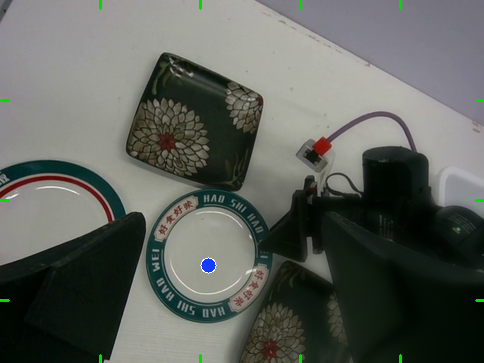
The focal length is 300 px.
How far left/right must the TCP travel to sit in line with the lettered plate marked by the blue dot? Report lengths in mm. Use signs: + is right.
-50
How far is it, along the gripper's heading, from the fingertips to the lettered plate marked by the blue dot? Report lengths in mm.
112
